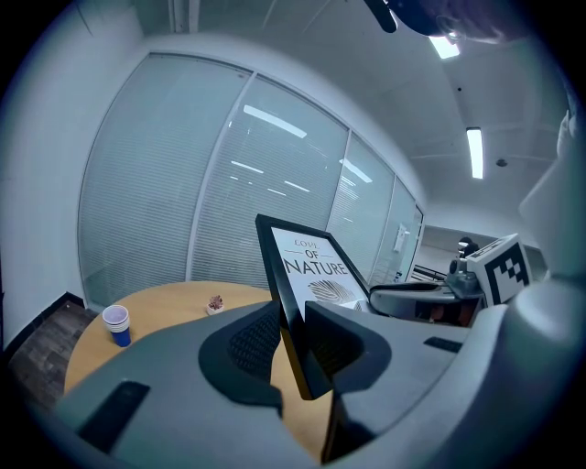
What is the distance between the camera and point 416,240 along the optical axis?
271.4cm

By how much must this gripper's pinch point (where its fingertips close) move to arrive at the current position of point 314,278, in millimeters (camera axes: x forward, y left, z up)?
(28, -14, 8)

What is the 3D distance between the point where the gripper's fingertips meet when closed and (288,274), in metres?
0.027

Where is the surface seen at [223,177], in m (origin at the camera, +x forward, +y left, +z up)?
(0.893, 0.500, 0.419)

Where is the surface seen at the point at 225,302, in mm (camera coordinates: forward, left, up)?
(588, 325, -326)

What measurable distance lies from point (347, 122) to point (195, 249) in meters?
1.990

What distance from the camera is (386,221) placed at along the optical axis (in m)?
1.870

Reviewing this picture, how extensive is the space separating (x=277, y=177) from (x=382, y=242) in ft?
5.871

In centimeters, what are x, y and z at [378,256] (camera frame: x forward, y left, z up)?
(191.2, -130.6, -32.0)

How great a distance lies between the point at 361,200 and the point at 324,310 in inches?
67.46

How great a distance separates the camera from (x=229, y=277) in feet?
3.407

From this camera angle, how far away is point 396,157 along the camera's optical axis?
5.958 feet

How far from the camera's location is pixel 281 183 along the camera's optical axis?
3.583 feet

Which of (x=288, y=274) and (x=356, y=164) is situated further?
(x=356, y=164)

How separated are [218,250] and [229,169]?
61.2 cm

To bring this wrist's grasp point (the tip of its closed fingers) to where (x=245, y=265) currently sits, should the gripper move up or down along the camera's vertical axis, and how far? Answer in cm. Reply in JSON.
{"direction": "down", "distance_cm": 19.2}

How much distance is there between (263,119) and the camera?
915mm

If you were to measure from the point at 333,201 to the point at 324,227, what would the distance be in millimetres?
288

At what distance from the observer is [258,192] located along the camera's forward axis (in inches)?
40.44

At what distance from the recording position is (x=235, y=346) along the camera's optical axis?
6.2 cm

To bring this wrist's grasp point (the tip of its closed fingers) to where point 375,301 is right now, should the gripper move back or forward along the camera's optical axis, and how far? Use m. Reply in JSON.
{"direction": "forward", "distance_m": 0.035}

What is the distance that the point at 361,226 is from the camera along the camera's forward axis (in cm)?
160.1

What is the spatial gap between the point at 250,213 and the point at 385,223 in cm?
192.4

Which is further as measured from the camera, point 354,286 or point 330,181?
point 330,181

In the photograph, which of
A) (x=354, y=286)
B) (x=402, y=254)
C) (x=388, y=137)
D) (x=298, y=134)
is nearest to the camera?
(x=354, y=286)

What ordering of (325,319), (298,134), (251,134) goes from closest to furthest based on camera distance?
(325,319), (251,134), (298,134)
